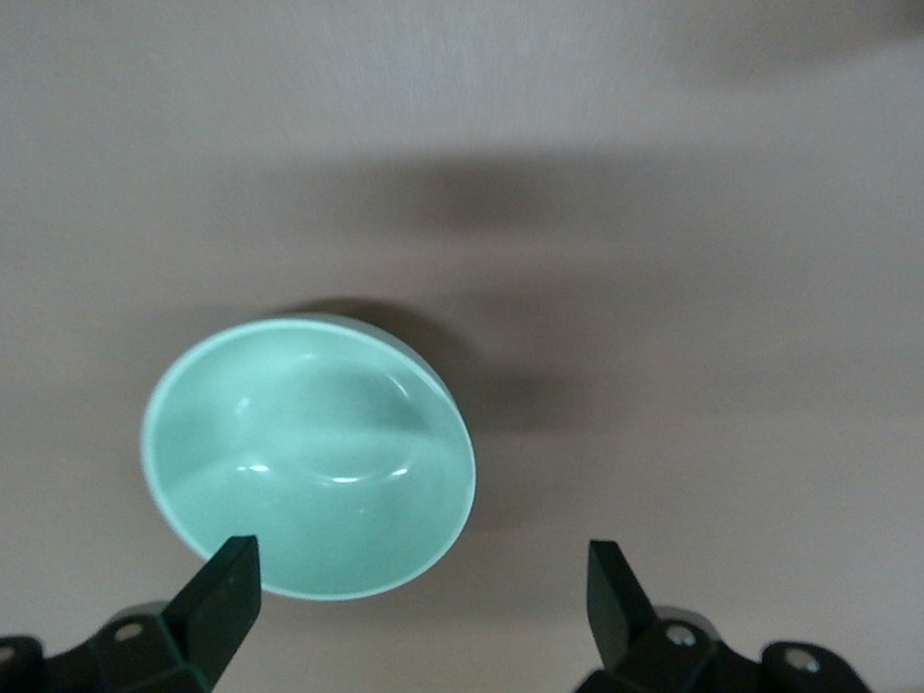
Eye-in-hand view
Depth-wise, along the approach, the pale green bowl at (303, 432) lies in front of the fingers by 4.3 inches.
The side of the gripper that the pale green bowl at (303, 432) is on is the left.
